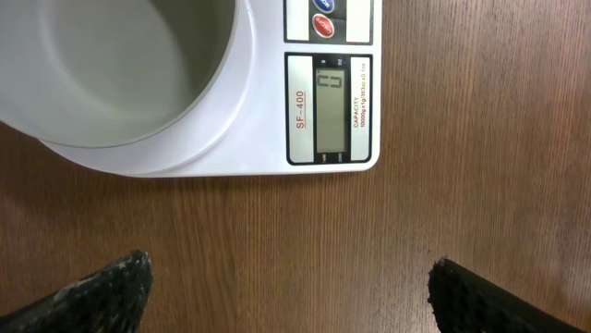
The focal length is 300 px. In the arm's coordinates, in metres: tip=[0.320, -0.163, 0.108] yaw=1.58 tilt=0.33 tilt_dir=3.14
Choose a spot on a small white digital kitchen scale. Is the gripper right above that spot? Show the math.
Small white digital kitchen scale: pixel (282, 119)
Going straight down, the gripper lands at: (294, 194)
Error right in the image ≈ -0.009 m
Error up in the image ≈ 0.051 m
Image right, in the arm's axes = (cos(yaw), sin(yaw)) = (cos(1.58), sin(1.58)) = (-0.009, 1.000)
Image up, in the arm's axes = (-sin(yaw), cos(yaw)) = (-1.000, -0.009)
Move = error right · image right + error up · image up = -0.009 · (-0.009, 1.000) + 0.051 · (-1.000, -0.009) = (-0.051, -0.009) m
New position = tip + move = (0.320, -0.163) + (-0.051, -0.009) = (0.269, -0.172) m
Length of the move = √((-0.051)² + (-0.009)²) = 0.052 m
Lined up (within 0.02 m)? 0.052 ≥ 0.02, so no
